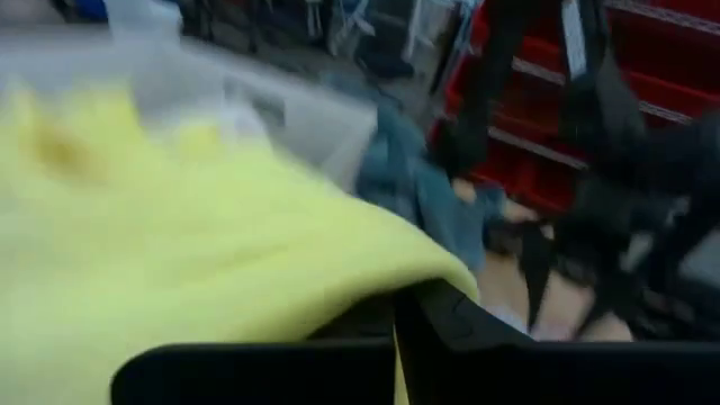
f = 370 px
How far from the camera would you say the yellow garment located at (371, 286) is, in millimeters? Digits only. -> 80
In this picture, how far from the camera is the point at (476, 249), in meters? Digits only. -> 0.567
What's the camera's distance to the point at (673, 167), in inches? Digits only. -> 12.1
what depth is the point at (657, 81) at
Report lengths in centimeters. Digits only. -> 187.4
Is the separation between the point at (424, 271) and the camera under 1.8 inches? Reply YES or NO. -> NO
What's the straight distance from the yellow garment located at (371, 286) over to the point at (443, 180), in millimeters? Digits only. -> 499
